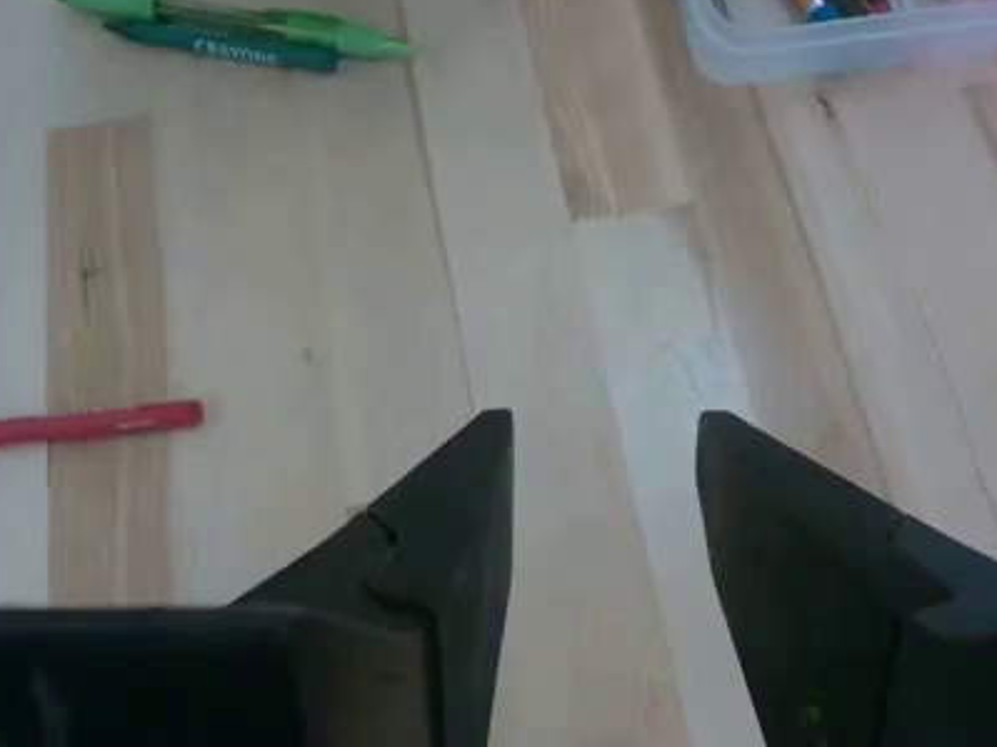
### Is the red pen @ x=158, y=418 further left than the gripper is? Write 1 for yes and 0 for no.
1

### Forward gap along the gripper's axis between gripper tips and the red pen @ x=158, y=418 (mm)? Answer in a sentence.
Measured along the approach axis, the fingertips are short of the red pen @ x=158, y=418 by 129 mm.

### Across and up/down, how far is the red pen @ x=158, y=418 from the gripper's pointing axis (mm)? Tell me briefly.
Go 127 mm left and 66 mm down.

